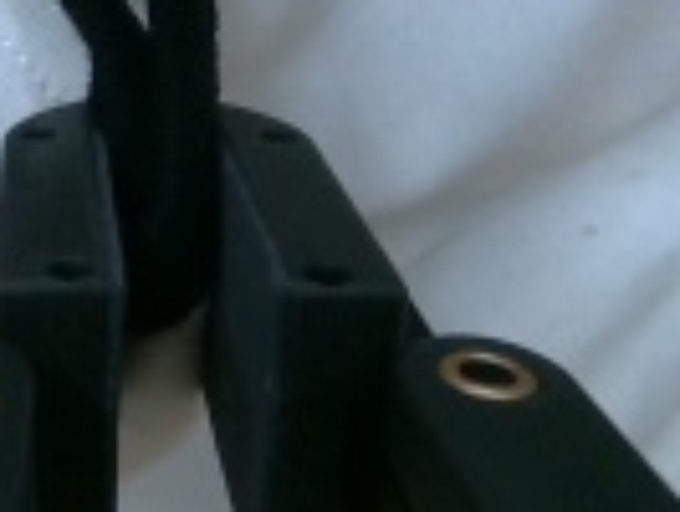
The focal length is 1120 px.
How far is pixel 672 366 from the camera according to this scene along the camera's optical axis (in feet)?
0.560

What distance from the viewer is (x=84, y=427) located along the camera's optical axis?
7.5 cm

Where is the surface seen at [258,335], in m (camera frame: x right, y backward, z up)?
(-0.006, -0.080, -0.006)

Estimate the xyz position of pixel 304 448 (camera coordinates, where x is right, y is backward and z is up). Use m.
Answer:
(-0.003, -0.079, -0.013)

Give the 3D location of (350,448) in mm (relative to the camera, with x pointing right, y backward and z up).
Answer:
(0, -80, -13)

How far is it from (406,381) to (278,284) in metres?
0.010

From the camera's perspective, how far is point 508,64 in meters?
0.148

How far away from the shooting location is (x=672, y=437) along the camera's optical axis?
16.4 cm

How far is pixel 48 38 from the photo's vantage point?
107 millimetres

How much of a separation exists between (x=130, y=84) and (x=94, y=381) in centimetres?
3.5

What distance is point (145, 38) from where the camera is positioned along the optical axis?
0.338ft

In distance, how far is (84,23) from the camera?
0.104 m

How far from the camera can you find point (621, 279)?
17.9cm

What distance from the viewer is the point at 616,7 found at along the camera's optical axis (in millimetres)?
158
